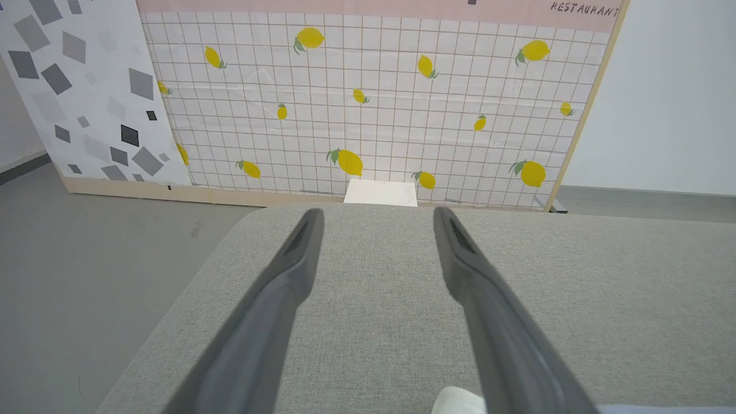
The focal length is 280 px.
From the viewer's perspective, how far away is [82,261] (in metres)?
0.77

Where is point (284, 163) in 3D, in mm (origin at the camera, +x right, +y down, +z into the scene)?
(-260, -107, 905)

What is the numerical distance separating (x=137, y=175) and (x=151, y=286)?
467 millimetres

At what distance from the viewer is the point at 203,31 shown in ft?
2.36

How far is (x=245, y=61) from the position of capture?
0.75 meters

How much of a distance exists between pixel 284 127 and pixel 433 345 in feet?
2.49

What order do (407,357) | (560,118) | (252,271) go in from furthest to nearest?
(560,118)
(252,271)
(407,357)

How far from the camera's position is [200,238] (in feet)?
2.83

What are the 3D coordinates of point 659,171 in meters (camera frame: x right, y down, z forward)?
(1.086, -0.095, 1.001)

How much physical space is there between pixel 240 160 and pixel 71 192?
73.9 centimetres

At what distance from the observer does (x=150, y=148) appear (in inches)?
35.61

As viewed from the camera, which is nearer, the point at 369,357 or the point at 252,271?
the point at 369,357

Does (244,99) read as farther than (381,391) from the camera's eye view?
Yes

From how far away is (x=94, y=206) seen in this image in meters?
0.99

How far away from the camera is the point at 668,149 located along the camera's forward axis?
95.8 centimetres

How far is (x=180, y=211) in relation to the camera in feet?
3.20

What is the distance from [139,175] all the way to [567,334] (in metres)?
1.22

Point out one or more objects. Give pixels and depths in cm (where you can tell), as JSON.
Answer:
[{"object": "lemon-patterned panel", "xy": [374, 103], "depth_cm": 79.0}, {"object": "white collar", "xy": [460, 402]}, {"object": "white box", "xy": [380, 192], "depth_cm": 85.4}]
